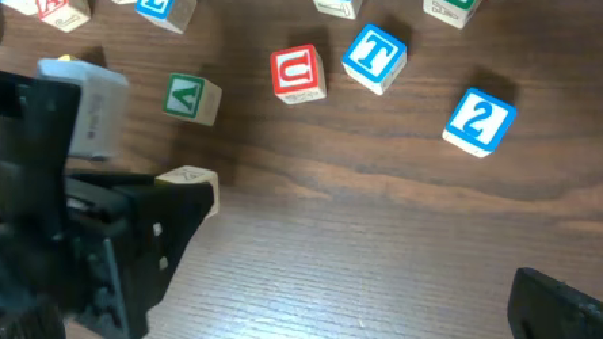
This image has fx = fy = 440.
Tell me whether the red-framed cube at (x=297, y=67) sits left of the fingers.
No.
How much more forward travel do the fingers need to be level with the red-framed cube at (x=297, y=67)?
Roughly 22 cm ahead of the tips.
